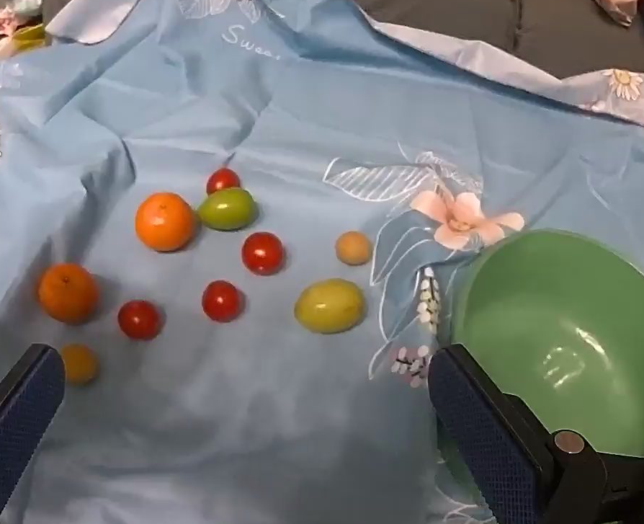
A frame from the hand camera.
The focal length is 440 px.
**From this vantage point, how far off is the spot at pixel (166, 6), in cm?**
The camera is 50.4 centimetres from the spot at pixel (166, 6).

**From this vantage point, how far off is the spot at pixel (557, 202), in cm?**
The camera is 41.9 centimetres from the spot at pixel (557, 202).

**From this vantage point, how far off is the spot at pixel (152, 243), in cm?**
The camera is 31.4 centimetres from the spot at pixel (152, 243).

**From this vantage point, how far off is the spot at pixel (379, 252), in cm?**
The camera is 34.5 centimetres from the spot at pixel (379, 252).

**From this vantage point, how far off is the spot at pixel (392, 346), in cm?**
The camera is 29.4 centimetres from the spot at pixel (392, 346).

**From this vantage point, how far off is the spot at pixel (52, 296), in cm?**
The camera is 25.5 centimetres from the spot at pixel (52, 296).

